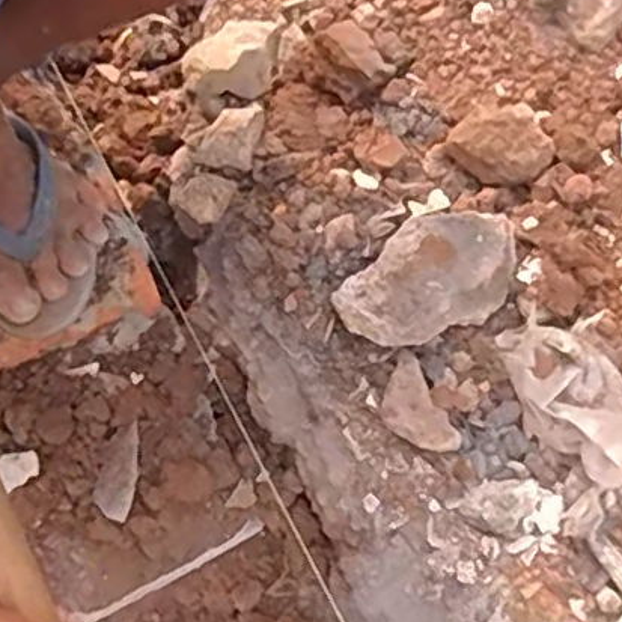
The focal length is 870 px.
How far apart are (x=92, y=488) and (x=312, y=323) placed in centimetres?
22.5

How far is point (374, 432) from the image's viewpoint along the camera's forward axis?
0.66m

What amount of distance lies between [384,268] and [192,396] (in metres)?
0.22

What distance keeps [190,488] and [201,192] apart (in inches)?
9.70

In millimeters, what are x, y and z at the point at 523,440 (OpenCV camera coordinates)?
(158, 97, 650)

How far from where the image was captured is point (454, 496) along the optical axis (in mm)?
643

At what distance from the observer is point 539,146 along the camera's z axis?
0.67 metres

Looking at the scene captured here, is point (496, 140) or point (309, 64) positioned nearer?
point (496, 140)

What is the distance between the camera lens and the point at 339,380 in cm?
66.6

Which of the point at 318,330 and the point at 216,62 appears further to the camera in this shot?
the point at 216,62

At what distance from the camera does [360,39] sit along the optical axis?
72.0 centimetres

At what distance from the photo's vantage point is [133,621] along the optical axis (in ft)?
2.58

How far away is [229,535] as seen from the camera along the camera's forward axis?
0.75m

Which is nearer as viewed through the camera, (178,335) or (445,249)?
(445,249)

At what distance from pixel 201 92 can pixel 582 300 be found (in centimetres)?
35.5

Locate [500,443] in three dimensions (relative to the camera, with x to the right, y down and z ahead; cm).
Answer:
(14.1, 9.9, 64.8)

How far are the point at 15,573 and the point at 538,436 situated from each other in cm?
37.8

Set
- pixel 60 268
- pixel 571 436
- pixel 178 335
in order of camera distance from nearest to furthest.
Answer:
pixel 571 436 → pixel 60 268 → pixel 178 335

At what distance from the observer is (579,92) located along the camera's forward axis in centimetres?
70.5

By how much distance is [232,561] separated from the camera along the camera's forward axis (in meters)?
0.78

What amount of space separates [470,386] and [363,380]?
0.08 meters

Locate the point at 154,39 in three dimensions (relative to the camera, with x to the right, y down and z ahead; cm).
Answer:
(-15.8, -27.3, 87.5)

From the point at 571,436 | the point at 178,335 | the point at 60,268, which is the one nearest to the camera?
the point at 571,436
